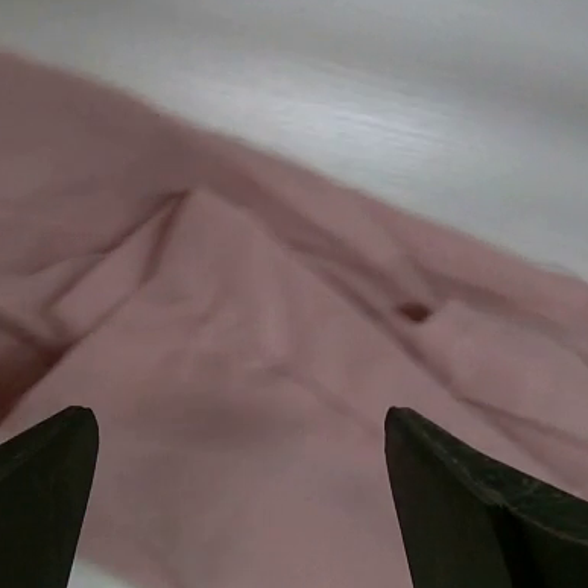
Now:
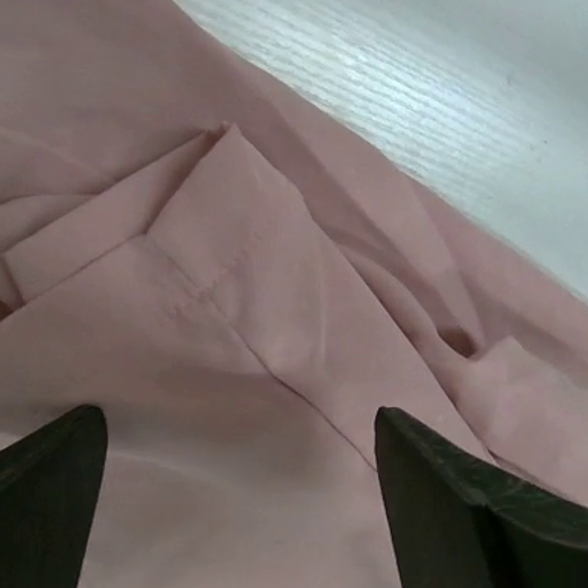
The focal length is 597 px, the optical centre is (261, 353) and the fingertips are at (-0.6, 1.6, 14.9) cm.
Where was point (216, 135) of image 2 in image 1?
[185, 194]
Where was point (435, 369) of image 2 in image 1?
[400, 338]
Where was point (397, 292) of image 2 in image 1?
[356, 282]
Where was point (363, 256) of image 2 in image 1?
[322, 258]
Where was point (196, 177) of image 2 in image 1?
[180, 226]
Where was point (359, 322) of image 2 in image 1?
[331, 310]
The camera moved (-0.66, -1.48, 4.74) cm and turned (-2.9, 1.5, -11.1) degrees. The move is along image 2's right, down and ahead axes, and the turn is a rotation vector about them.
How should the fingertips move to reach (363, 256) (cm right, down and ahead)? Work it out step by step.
In image 1: (322, 258)
Lens distortion: small
Corrected for the turn = (322, 258) rotated by (2.9, -1.5, 11.1) degrees = (327, 239)
Shift in x = 327 - 363 = -36 px
Pixels from centre = 327 - 261 = 66 px
Depth = (focal length * move right - pixels from centre * move ahead) / shift = (597 * (-0.66) - 66 * 4.74) / (-36) = (-394.02 - 312.84) / (-36) = -706.86 / (-36) = 19.6 cm
Right of the camera = (x - centre x) * depth / focal length = (363 - 261) * 19.6 / 597 = 3.3 cm
Down from the camera = (y - centre y) * depth / focal length = (256 - 353) * 19.6 / 597 = -3.2 cm
From the fingertips = (right, down, depth) - fingertips = (3.3, -3.2, 19.6) - (-0.6, 1.6, 14.9) = (3.9, -4.8, 4.7) cm
Between the fingers? no
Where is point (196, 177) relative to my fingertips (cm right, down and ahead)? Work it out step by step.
In image 1: (180, 226)
Lens distortion: small
Corrected for the turn = (180, 226) rotated by (2.9, -1.5, 11.1) degrees = (192, 179)
Shift in x = 192 - 196 = -4 px, too small to triangulate
Estimated depth ~ 16.9 cm
Right of the camera = (x - centre x) * depth / focal length = (196 - 261) * 16.9 / 597 = -1.8 cm
Down from the camera = (y - centre y) * depth / focal length = (177 - 353) * 16.9 / 597 = -5.0 cm
From the fingertips = (right, down, depth) - fingertips = (-1.8, -5.0, 16.9) - (-0.6, 1.6, 14.9) = (-1.2, -6.6, 2.0) cm
Between the fingers? no
